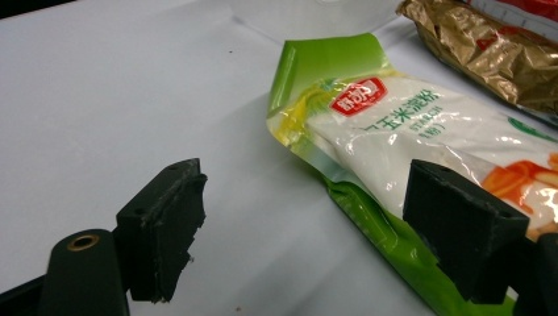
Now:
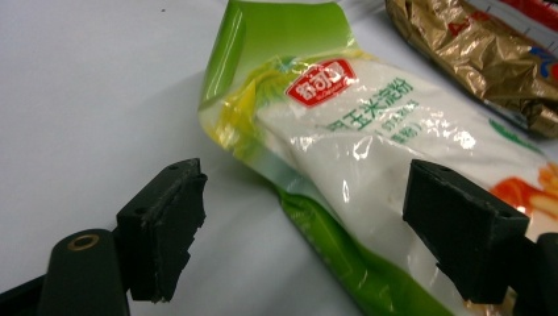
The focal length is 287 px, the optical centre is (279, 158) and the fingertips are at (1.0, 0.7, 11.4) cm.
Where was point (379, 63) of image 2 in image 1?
[408, 79]
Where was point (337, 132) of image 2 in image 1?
[372, 132]
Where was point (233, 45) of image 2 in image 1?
[290, 71]
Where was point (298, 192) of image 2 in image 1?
[341, 180]
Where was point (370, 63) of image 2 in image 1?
[400, 79]
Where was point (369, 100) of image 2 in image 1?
[399, 108]
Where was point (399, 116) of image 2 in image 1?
[425, 119]
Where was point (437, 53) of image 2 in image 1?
[467, 67]
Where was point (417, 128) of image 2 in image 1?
[441, 127]
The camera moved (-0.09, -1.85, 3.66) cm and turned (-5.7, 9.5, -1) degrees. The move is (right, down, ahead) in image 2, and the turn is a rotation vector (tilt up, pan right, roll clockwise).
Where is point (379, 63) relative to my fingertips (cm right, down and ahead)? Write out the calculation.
Same point in image 1: (408, 79)
Lens distortion: small
Corrected for the turn = (408, 79) rotated by (5.7, -9.5, 1) degrees = (359, 55)
Disparity in x = 359 - 379 = -20 px
Pixels from centre = 359 - 279 = 80 px
Depth = (focal length · move right - pixels from centre · move ahead) / disparity = (287 · (-0.09) - 80 · 3.66) / (-20) = (-25.83 - 292.8) / (-20) = -318.63 / (-20) = 15.9 cm
Right of the camera = (x - centre x) · depth / focal length = (379 - 279) · 15.9 / 287 = 5.5 cm
Down from the camera = (y - centre y) · depth / focal length = (63 - 158) · 15.9 / 287 = -5.3 cm
From the fingertips = (right, down, depth) - fingertips = (5.5, -5.3, 15.9) - (1.0, 0.7, 11.4) = (4.5, -6.0, 4.5) cm
Between the fingers? no
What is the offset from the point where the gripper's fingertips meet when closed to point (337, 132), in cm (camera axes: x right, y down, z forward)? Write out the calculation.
Same point in image 1: (372, 132)
Lens distortion: small
Corrected for the turn = (372, 132) rotated by (5.7, -9.5, 1) degrees = (323, 106)
Disparity in y = 106 - 132 = -26 px
Pixels from centre = 106 - 158 = -52 px
Depth = (focal length · move down - pixels from centre · move ahead) / disparity = (287 · (-1.85) - (-52) · 3.66) / (-26) = (-530.95 - (-190.32)) / (-26) = -340.63 / (-26) = 13.1 cm
Right of the camera = (x - centre x) · depth / focal length = (337 - 279) · 13.1 / 287 = 2.6 cm
Down from the camera = (y - centre y) · depth / focal length = (132 - 158) · 13.1 / 287 = -1.2 cm
From the fingertips = (right, down, depth) - fingertips = (2.6, -1.2, 13.1) - (1.0, 0.7, 11.4) = (1.6, -1.9, 1.7) cm
Between the fingers? no
